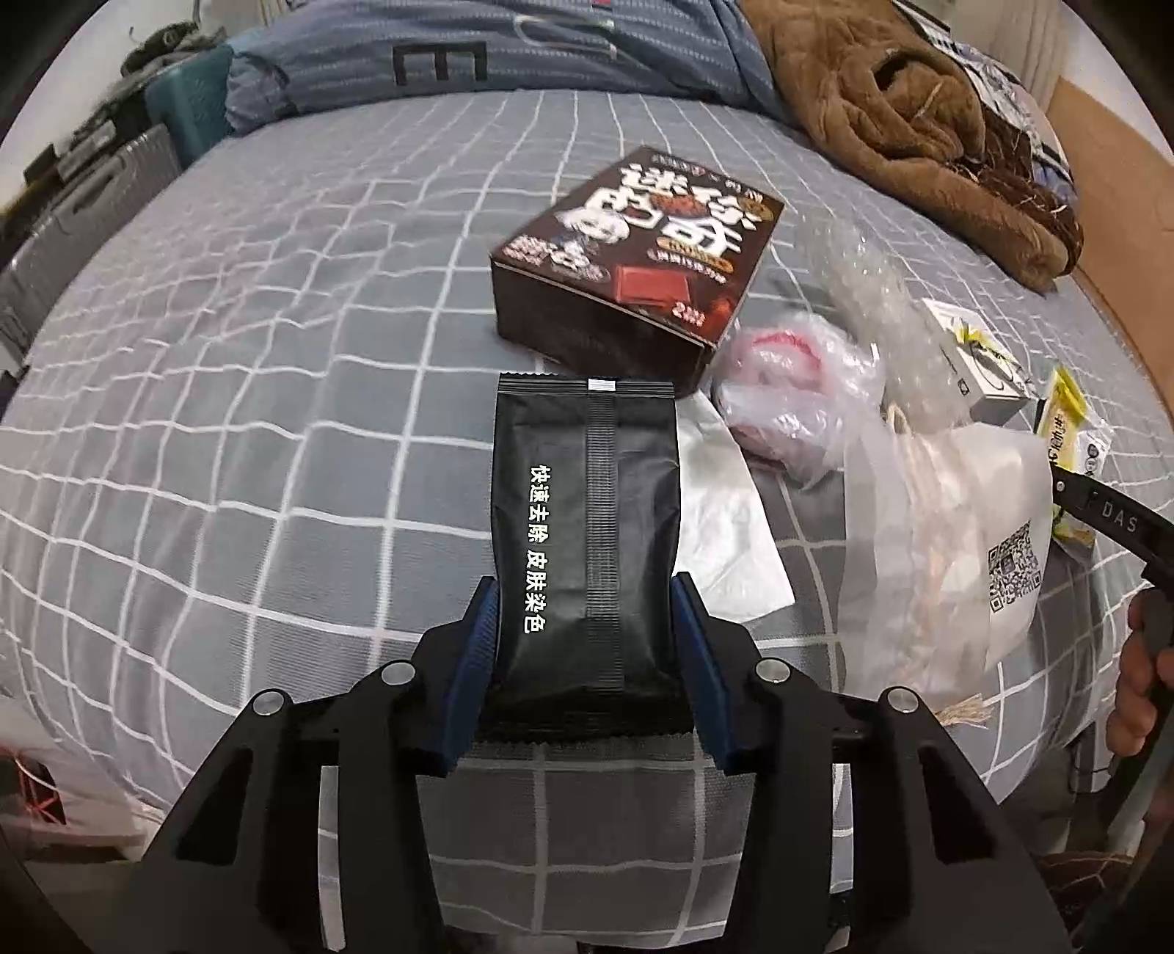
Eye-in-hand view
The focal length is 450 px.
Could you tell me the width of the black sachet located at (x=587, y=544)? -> 5.1cm.
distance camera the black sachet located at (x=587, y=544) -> 12.6cm.
